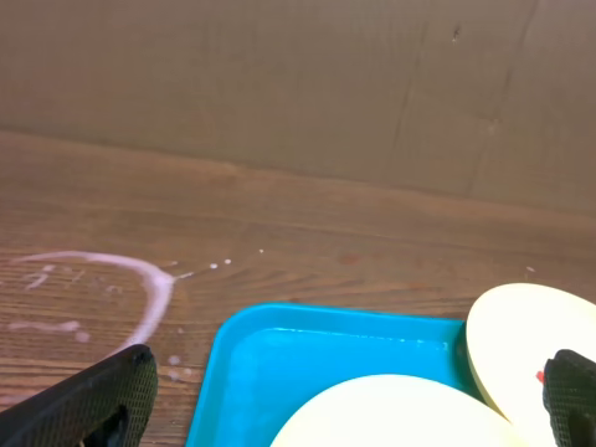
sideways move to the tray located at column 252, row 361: left 72 millimetres
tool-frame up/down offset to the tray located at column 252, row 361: down 147 millimetres
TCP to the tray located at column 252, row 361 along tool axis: 149 millimetres
